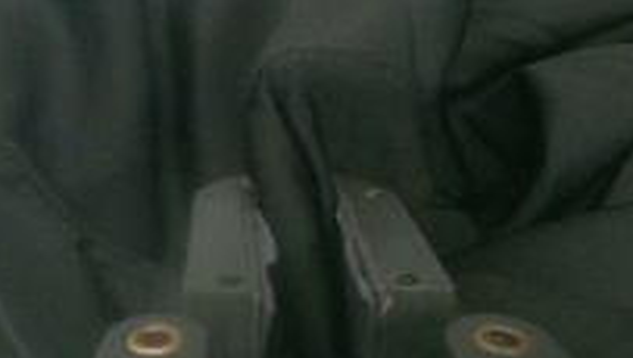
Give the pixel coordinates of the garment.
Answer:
(528,101)

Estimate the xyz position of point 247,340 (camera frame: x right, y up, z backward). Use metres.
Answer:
(-0.008, -0.018, -0.075)

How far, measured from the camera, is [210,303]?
0.076m

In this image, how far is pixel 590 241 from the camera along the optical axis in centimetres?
18.0

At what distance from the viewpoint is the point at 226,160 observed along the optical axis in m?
0.142

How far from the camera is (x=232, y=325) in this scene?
7.5 cm

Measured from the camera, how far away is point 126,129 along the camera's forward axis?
150 mm

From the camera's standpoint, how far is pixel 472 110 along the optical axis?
19.6 cm

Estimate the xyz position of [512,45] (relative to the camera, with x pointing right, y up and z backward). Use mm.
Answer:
(57, 40, -212)

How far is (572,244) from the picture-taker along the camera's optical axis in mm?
179

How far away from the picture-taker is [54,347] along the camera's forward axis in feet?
0.356
